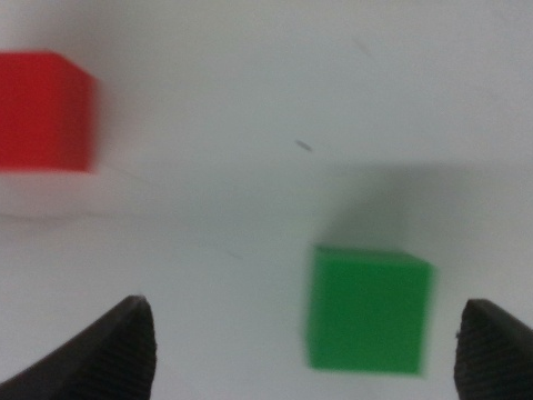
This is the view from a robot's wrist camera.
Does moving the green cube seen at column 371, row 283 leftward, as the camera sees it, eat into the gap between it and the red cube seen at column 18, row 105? yes
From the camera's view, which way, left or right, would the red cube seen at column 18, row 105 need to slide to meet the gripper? right
